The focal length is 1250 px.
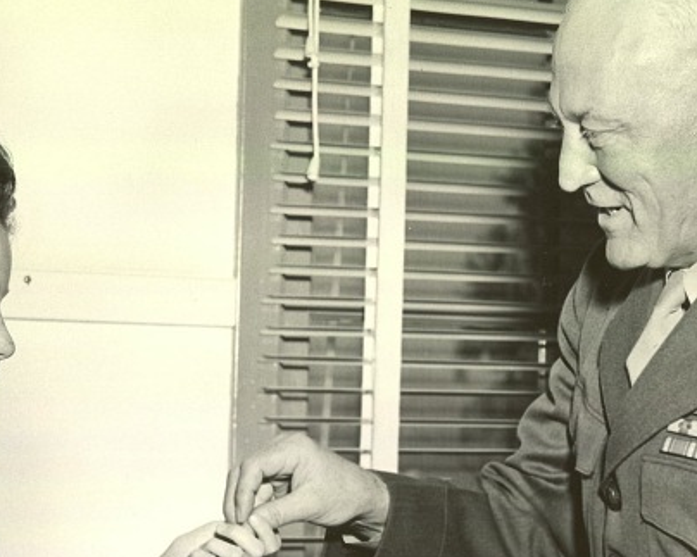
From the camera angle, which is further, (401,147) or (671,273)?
(401,147)

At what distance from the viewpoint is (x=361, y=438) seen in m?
2.49

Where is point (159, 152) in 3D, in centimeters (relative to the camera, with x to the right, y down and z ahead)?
(-36, -24, 242)

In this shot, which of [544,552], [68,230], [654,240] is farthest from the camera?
[68,230]

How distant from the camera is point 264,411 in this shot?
2.43 meters

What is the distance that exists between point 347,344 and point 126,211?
51cm

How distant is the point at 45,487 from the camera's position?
7.70 feet

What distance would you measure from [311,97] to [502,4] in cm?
48

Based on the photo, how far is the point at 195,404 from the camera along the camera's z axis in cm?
242

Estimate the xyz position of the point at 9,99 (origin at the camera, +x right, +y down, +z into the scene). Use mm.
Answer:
(-630, -333, 2328)

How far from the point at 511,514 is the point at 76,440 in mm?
868

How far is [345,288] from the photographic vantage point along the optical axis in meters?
2.53

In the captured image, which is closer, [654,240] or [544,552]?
[654,240]

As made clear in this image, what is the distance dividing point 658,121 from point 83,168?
1179 millimetres

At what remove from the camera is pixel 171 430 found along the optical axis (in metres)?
2.41

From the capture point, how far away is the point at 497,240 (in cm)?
264

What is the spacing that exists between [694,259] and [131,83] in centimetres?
116

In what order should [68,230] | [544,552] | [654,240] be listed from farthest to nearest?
[68,230], [544,552], [654,240]

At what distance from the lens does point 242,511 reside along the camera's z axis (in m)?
1.83

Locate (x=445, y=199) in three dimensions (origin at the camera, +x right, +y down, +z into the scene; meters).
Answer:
(0.20, -0.16, 2.62)

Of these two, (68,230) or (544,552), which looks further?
(68,230)

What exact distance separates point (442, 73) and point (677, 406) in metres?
1.18

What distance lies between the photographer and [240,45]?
2.45 meters
